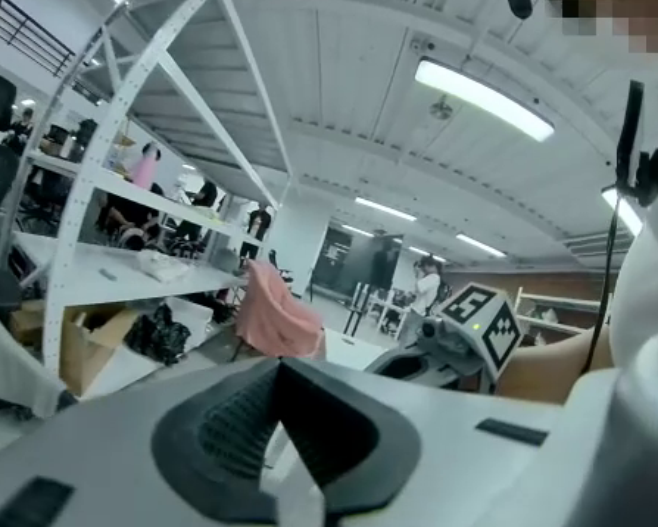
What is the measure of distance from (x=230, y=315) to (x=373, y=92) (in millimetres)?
2738

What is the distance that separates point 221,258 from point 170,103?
62.74 inches

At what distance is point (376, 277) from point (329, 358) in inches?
96.03

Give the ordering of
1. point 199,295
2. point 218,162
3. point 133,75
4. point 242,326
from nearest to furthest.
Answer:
point 133,75 < point 218,162 < point 242,326 < point 199,295

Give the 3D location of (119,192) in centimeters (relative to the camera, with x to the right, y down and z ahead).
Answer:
(-58.8, -20.2, 42.9)

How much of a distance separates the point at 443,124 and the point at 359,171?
190.7cm

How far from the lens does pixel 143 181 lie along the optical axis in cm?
57.3

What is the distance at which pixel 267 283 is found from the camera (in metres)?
1.47

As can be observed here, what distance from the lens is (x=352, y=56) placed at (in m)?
1.55

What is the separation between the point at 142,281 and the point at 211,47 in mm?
1198

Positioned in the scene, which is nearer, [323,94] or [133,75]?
[133,75]

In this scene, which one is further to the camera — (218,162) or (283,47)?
(283,47)

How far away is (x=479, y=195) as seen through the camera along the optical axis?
114.33 inches

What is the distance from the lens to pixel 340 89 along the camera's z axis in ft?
6.61

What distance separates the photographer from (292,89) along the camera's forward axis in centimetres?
212.6

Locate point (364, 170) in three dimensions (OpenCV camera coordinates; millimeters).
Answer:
(669, -1636, 3758)

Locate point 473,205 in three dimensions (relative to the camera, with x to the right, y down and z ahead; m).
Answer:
(2.562, -0.956, 3.613)

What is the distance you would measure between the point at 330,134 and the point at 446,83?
1848 mm

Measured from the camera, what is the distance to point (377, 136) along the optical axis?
8.883 feet

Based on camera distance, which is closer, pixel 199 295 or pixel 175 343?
pixel 175 343

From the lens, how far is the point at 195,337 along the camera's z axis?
1214 mm

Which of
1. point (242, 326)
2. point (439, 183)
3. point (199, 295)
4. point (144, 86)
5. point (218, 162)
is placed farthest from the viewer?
point (439, 183)

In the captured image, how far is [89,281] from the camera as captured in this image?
17.98 inches
